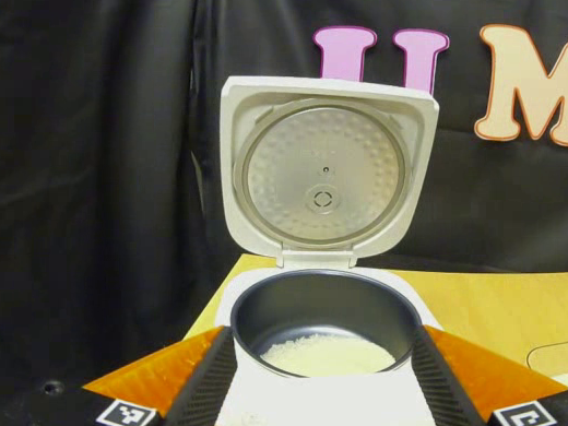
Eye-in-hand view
Input: Depth reading at the counter located at <504, 308>?
(A) 21.1 in
(B) 55.0 in
(C) 34.0 in
Output: (A) 21.1 in
Input: Depth reading at the spot at pixel <122, 170>?
(A) 25.0 in
(B) 41.5 in
Output: (A) 25.0 in
Input: Depth reading at the spot at pixel <347, 363>?
(A) 8.8 in
(B) 14.6 in
Output: (B) 14.6 in
Input: Depth reading at the spot at pixel <103, 24>?
(A) 18.5 in
(B) 10.1 in
Output: (A) 18.5 in
Input: Depth reading at the spot at pixel <232, 295>?
(A) 7.8 in
(B) 49.3 in
(C) 14.4 in
(D) 26.6 in
Output: (C) 14.4 in
